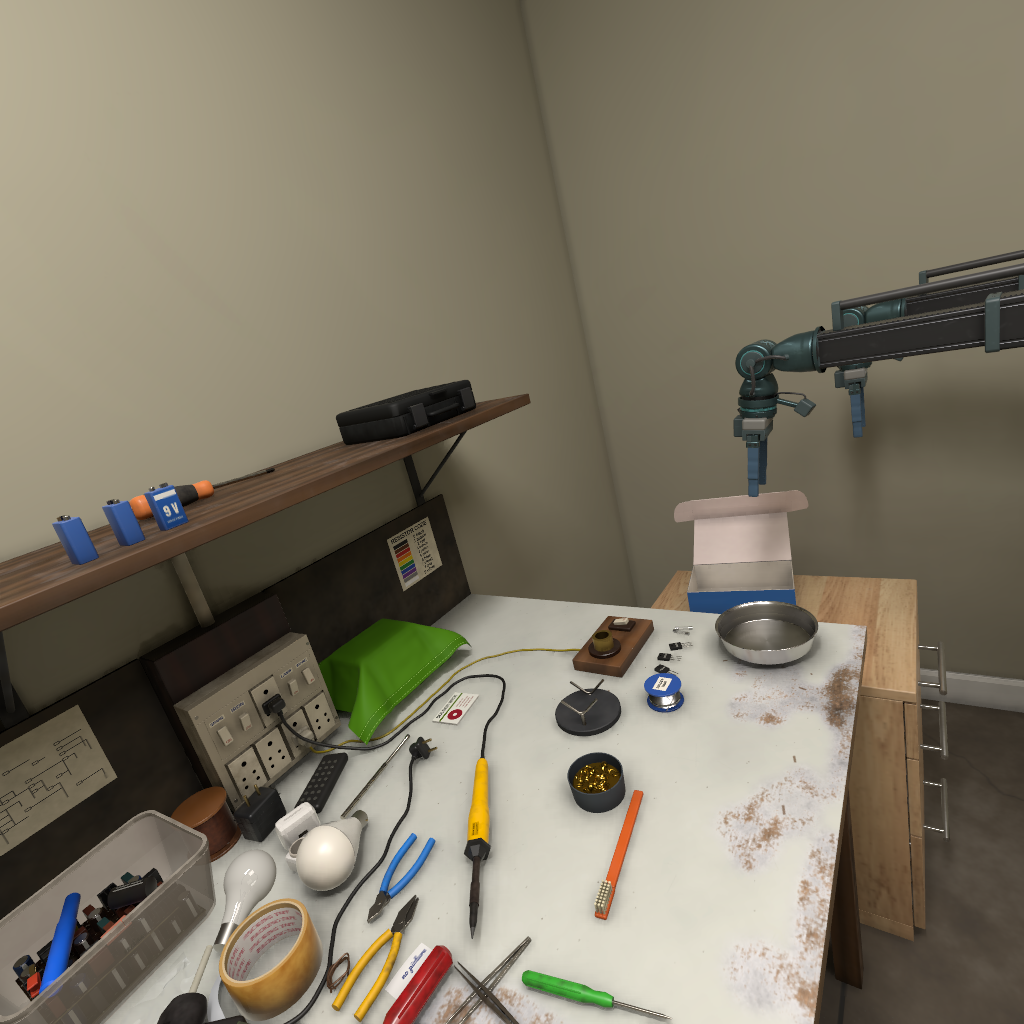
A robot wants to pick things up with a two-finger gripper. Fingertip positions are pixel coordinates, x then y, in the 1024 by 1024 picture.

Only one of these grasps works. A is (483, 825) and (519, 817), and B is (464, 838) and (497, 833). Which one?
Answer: B

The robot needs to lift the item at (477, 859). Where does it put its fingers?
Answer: [[463, 836], [499, 830]]

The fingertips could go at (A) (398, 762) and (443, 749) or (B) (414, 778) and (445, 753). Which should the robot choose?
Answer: A

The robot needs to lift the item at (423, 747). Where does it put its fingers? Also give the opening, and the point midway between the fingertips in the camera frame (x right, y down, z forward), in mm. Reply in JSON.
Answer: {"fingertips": [[398, 759], [443, 752]], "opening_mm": 71, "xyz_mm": [-136, 365, 848]}

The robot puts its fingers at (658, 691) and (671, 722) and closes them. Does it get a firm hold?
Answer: No

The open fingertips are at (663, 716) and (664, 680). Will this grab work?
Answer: Yes

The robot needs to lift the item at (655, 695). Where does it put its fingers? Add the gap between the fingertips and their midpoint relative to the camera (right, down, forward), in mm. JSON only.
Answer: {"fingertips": [[640, 700], [690, 694]], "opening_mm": 73, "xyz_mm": [228, 276, 841]}

